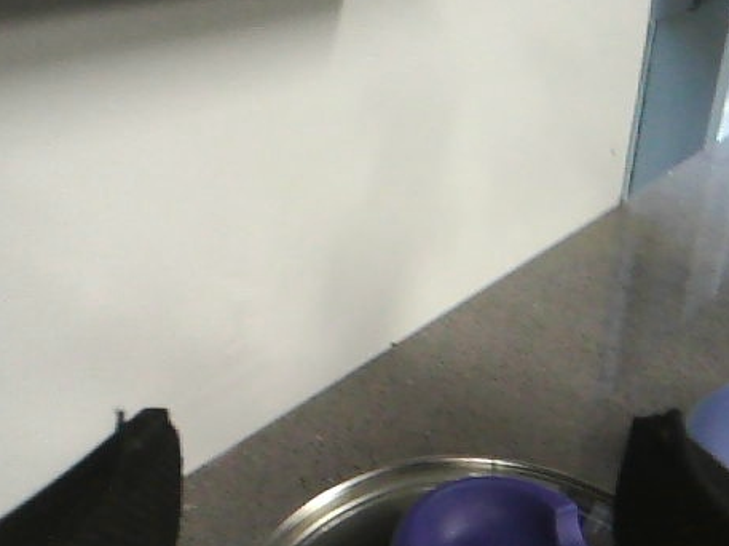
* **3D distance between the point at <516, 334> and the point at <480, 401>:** 8.8 cm.
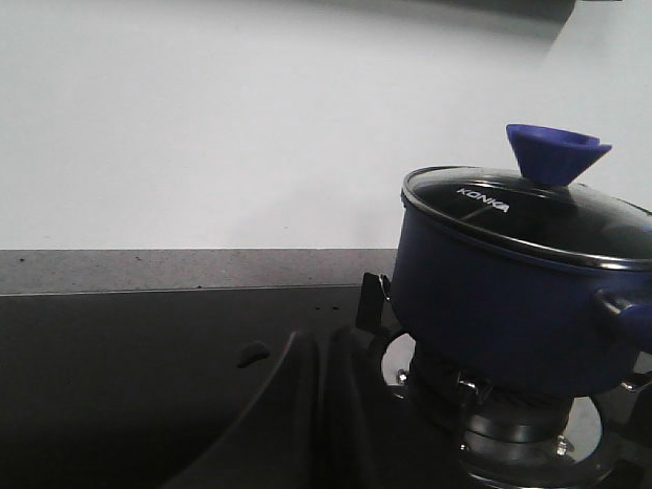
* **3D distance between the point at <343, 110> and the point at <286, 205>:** 11.8 cm.
